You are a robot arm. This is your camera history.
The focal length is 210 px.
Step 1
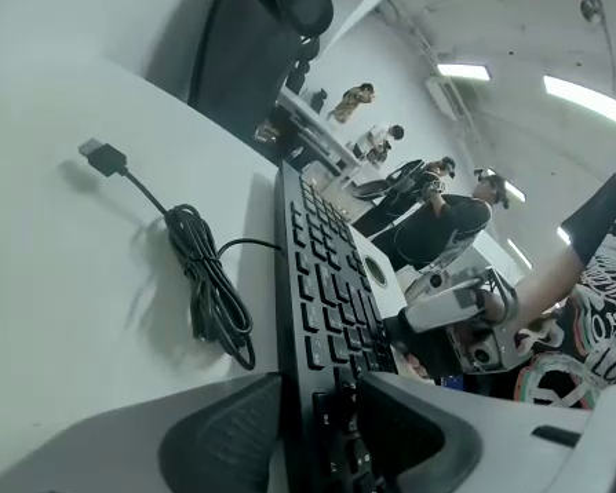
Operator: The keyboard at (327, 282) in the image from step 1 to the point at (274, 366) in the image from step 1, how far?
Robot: about 6.6 cm
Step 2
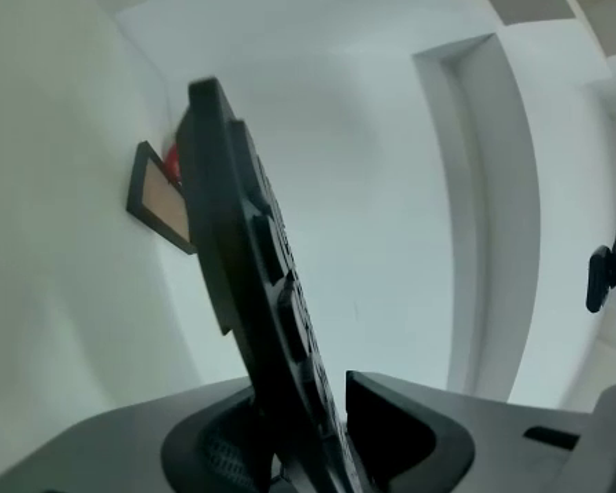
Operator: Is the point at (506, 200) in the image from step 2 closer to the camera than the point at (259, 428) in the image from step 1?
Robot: nope
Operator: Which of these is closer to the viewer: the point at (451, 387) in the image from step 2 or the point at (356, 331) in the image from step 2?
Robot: the point at (356, 331) in the image from step 2
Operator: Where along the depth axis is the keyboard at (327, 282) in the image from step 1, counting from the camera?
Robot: about 14.4 cm
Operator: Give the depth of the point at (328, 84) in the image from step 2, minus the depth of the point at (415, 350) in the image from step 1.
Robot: 23.5 cm
